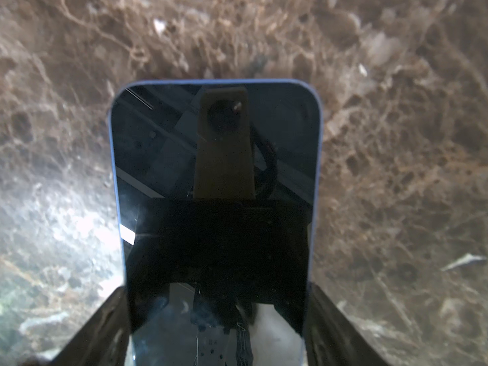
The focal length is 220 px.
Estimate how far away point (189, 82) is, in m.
0.081
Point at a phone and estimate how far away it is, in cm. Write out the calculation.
Pixel: (216, 164)
Edge pixels: (120, 225), (312, 225)
Size in the image = 312 - 120 = 192 px
Real size ≈ 7.7 cm
Depth = focal length · real size / size in the image = 220 · 7.7 / 192 = 8.8 cm
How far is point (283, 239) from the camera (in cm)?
8.8
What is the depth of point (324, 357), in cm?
7.6
